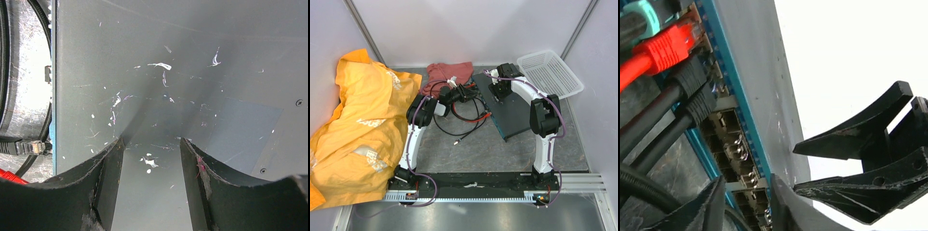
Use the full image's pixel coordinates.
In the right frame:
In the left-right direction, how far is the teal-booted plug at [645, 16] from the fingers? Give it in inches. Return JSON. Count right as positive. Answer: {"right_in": -1.3}
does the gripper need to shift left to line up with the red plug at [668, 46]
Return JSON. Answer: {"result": true}
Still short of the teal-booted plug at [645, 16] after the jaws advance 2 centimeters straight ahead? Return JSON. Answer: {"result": false}
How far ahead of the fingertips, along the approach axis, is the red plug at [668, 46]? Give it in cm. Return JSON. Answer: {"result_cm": 1.4}
